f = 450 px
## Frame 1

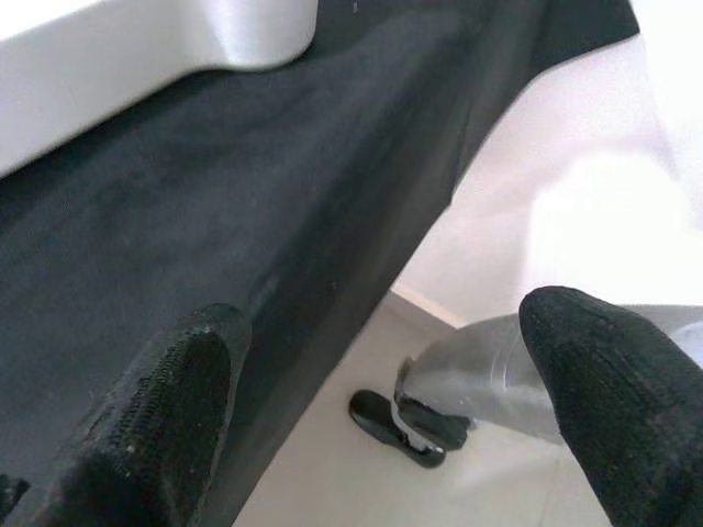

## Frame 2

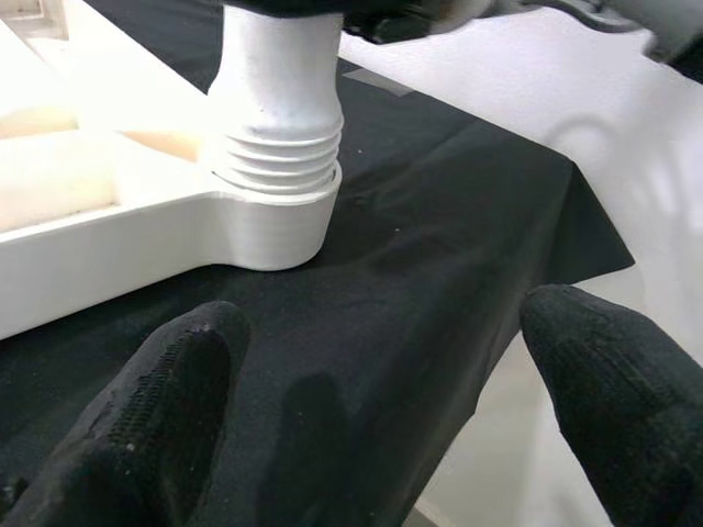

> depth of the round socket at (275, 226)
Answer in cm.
17.5 cm
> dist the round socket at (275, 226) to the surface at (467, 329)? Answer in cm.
9.8 cm
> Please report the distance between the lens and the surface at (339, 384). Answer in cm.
16.0 cm
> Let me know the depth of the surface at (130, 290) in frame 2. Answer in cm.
16.3 cm
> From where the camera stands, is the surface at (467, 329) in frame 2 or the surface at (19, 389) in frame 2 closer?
the surface at (19, 389) in frame 2
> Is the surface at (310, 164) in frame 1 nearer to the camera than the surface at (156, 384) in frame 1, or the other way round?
the surface at (156, 384) in frame 1
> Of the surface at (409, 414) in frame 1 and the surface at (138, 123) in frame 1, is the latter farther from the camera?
no
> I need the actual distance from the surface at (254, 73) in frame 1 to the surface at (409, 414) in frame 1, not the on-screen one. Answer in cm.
55.4 cm
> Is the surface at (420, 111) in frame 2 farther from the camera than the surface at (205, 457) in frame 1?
yes
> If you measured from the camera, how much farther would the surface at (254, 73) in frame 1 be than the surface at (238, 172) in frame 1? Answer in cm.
3.2 cm
